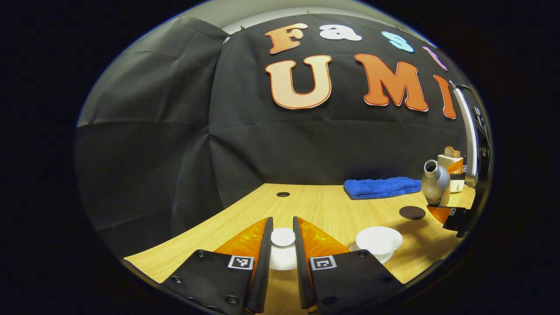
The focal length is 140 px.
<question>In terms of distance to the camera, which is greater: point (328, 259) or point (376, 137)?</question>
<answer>Point (376, 137).</answer>
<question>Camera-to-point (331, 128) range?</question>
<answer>22.3 inches.</answer>
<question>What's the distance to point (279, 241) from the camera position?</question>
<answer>3.8 inches.</answer>
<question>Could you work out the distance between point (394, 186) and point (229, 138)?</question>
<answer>31.8 inches.</answer>
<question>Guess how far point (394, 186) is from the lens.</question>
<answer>16.6 inches.</answer>
